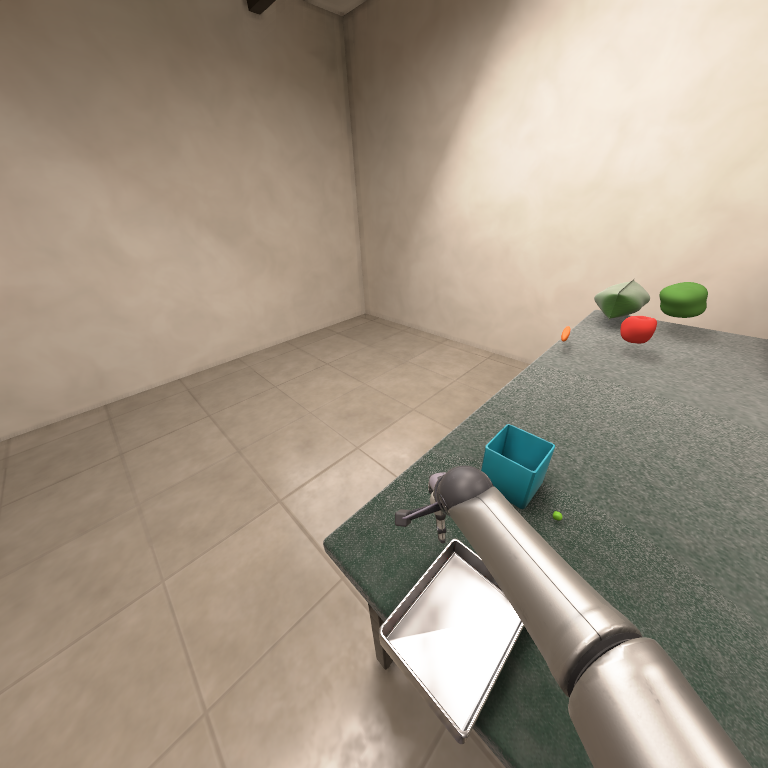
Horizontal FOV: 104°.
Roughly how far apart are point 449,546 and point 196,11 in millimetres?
3868

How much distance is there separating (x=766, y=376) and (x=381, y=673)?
6.338 feet

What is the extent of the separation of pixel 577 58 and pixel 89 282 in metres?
3.831

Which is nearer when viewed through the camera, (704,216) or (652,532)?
(652,532)

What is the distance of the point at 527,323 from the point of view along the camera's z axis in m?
2.858

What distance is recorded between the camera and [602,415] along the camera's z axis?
3.511ft

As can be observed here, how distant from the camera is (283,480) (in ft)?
6.182

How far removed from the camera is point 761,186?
1.647 metres

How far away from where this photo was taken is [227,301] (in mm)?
3118

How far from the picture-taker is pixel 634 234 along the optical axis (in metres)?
2.084

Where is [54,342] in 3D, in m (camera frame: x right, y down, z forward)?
(-2.575, -0.324, 2.343)

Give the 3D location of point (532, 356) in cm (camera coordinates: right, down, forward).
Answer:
(146.3, -27.1, 295.3)

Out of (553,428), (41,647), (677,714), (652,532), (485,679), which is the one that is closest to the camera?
(677,714)

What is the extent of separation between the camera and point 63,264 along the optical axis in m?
2.234

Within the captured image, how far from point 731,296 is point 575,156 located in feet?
4.505

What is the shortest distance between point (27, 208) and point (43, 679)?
2.721 m

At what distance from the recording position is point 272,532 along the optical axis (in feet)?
5.220

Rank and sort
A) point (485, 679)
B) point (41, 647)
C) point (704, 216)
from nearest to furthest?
point (485, 679) → point (41, 647) → point (704, 216)

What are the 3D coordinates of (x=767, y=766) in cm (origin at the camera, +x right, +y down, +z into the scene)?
(53.4, 53.3, 41.8)

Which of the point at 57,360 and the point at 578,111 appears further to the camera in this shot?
the point at 57,360

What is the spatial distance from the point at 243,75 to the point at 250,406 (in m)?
2.846

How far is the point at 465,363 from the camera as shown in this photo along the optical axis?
3072mm

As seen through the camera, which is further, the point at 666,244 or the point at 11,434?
the point at 11,434
